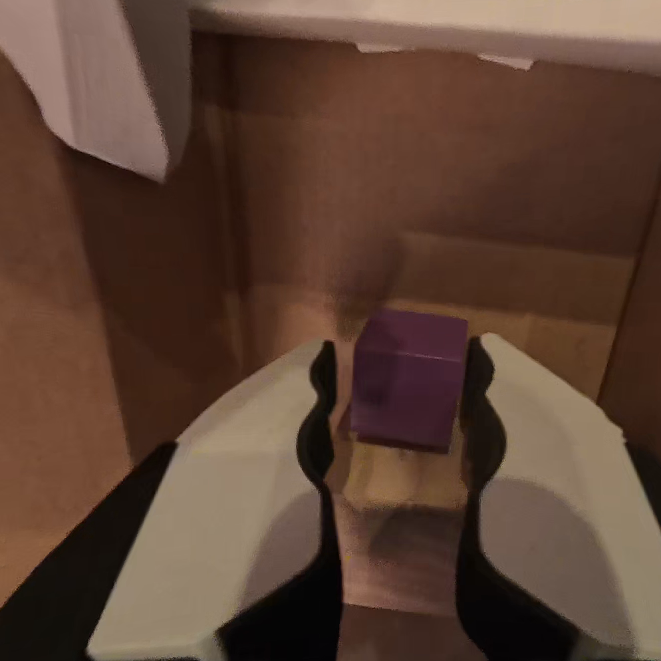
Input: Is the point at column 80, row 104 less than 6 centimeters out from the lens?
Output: No
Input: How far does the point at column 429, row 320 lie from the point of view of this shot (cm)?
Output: Somewhere near 13 centimeters.
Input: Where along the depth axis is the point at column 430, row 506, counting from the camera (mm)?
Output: Maybe 143 millimeters.
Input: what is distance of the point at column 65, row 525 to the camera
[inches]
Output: 5 inches or so.
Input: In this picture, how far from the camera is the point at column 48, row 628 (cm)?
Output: 7 centimeters, roughly.
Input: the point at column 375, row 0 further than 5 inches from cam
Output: No
